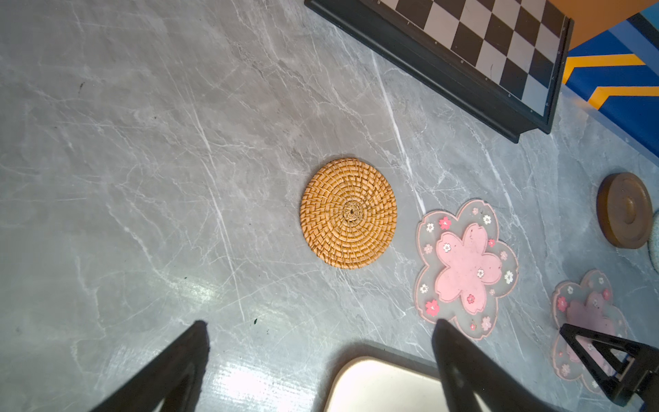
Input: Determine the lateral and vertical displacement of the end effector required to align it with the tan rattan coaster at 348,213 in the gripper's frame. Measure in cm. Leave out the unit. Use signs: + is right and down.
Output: +3.1, +3.1
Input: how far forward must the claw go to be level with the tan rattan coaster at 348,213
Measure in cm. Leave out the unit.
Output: 15.0
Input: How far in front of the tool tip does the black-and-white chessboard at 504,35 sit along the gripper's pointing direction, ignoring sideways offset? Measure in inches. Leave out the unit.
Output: 10.2
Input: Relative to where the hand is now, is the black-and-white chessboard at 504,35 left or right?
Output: right
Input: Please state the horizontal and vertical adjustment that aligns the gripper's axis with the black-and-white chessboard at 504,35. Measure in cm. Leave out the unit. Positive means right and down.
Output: +21.8, -13.0
